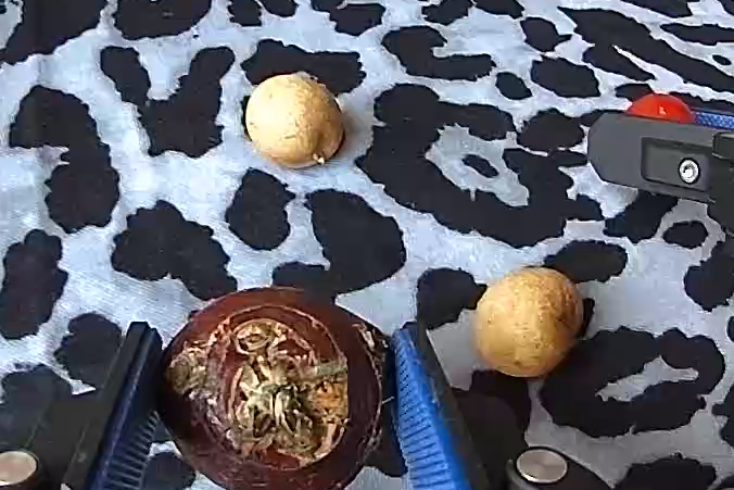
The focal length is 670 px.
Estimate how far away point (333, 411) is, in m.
0.10
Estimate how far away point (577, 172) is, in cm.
19.6
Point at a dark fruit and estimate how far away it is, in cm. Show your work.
Location: (275, 381)
Edge pixels: (164, 367), (380, 421)
Size in the image = sqrt((380 - 164)**2 + (421 - 367)**2) = 223 px
Physical size ~ 3.8 cm
Distance = focal length * physical size / size in the image = 670 * 3.8 / 223 = 11.4 cm
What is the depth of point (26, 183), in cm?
19.4
